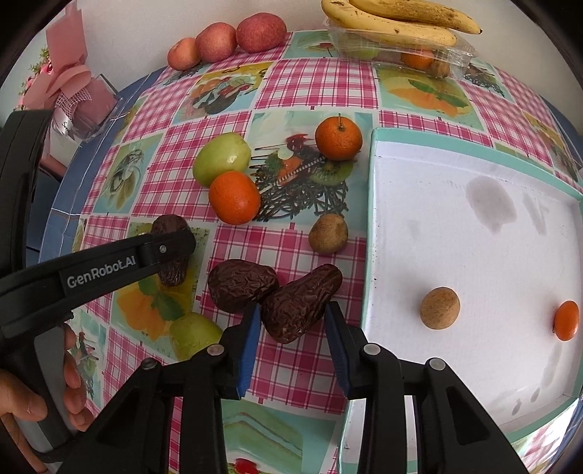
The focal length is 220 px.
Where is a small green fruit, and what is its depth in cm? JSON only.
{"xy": [194, 335], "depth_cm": 12.1}
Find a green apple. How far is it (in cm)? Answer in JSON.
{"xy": [222, 158], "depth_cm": 15.1}
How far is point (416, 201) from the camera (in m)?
0.143
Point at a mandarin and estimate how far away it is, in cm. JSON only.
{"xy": [339, 135], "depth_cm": 14.2}
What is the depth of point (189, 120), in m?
0.220
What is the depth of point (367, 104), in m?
0.170
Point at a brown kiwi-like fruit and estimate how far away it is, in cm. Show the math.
Location: (328, 233)
Opposite edges: (328, 213), (328, 255)
Span in the image = 255 - 213 = 42 px
Actual span ≈ 2.6 cm
Depth = focal length × actual span / span in the image = 220 × 2.6 / 42 = 13.6 cm
